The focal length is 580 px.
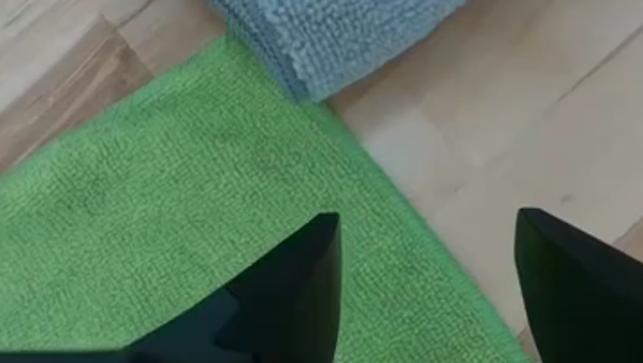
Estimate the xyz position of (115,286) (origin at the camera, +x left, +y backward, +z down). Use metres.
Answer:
(0.063, -0.189, 0.032)

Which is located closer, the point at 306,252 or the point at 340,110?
the point at 306,252

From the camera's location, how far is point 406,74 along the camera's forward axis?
0.190 m

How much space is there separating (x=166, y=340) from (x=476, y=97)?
145 millimetres

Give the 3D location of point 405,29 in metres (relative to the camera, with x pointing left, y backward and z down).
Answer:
(-0.027, -0.180, -0.048)

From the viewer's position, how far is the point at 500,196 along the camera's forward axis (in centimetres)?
17.9

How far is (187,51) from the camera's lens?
7.94 inches

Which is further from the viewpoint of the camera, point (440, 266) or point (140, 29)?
point (140, 29)

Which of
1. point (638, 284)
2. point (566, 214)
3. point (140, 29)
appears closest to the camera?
point (638, 284)

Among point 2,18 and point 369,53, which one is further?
point 2,18

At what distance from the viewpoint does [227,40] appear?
7.70 inches

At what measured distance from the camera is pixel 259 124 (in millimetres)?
190

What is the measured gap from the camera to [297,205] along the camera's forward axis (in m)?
0.185

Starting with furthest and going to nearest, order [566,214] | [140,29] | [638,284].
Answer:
[140,29]
[566,214]
[638,284]

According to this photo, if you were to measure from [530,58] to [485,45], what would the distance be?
0.015 meters

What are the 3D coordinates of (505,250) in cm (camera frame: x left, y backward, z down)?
(-5.7, -17.6, 2.1)

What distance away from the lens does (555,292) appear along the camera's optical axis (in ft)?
0.280

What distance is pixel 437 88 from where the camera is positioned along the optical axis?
187 mm

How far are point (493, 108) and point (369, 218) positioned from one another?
0.175 feet

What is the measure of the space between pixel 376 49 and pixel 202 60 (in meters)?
0.059

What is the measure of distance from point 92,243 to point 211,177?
4.3cm

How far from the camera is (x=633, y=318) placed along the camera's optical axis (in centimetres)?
6.5

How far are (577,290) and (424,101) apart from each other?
116 millimetres
